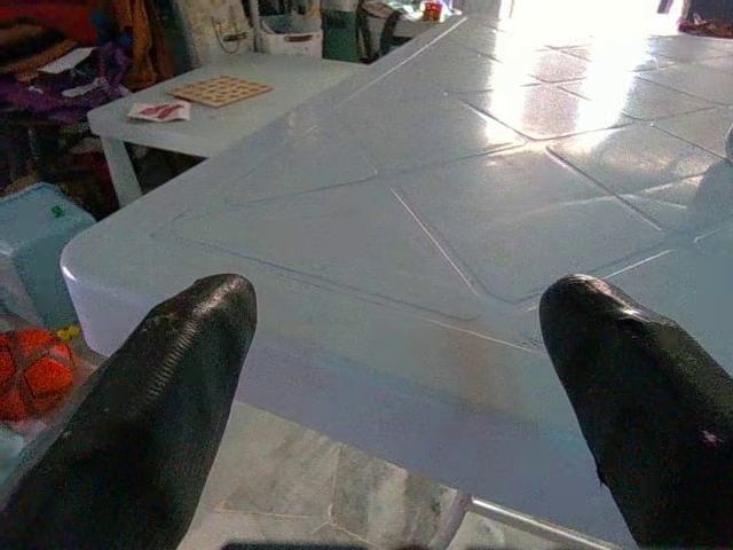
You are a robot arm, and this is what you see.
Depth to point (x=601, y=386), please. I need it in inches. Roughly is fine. I'd say 3 in.
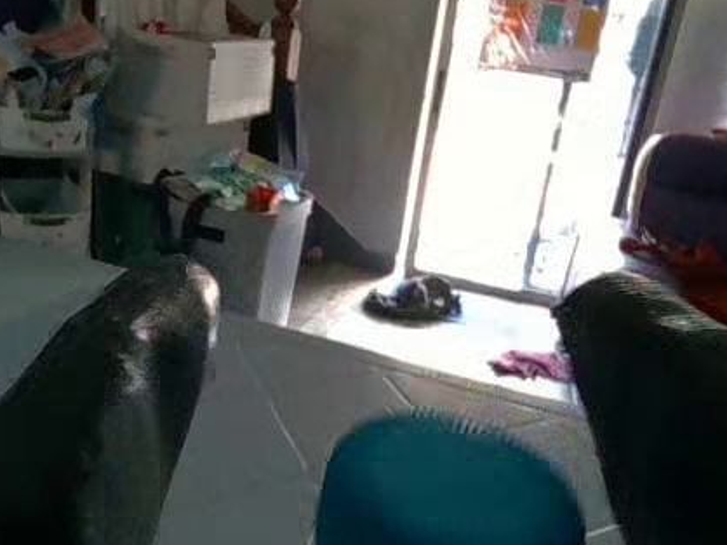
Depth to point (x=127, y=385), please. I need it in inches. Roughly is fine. I'd say 3 in.
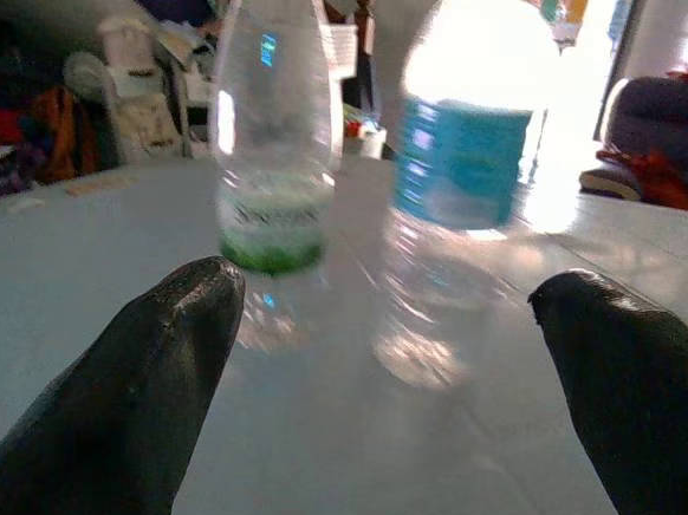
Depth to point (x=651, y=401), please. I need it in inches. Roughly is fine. I'd say 3 in.
